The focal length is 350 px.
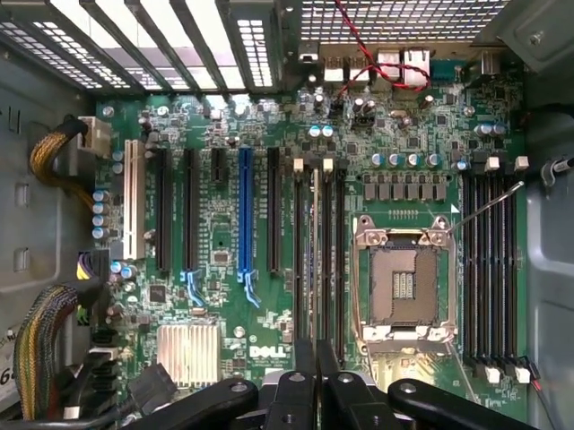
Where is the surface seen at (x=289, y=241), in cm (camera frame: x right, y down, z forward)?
(0.2, 1.7, 26.4)

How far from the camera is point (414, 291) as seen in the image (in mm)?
259

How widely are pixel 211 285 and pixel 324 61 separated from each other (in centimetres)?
18.2

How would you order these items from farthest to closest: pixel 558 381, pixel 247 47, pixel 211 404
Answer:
pixel 558 381 → pixel 247 47 → pixel 211 404

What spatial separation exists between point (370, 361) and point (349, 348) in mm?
18

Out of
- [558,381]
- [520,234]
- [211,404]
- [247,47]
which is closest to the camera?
[211,404]

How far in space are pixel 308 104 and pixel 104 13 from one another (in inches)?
5.66

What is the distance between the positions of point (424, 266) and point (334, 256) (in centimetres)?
6.6

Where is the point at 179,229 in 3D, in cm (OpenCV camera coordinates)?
(-8.0, 0.8, 26.5)

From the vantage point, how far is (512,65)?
0.856 feet

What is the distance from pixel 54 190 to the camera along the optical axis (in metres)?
0.23

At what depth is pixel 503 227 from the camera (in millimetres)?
258

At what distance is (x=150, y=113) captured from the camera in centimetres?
26.7

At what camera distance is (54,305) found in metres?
0.19

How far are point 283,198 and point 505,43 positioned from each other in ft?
0.57

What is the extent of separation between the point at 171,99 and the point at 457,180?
224 mm

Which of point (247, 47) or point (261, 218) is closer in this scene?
point (247, 47)

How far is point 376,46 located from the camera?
231mm

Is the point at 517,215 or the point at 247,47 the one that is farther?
the point at 517,215

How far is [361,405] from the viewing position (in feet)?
0.27

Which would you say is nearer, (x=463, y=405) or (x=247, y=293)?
(x=463, y=405)

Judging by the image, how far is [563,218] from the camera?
0.759ft

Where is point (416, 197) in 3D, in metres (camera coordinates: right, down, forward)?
(0.095, -0.016, 0.256)
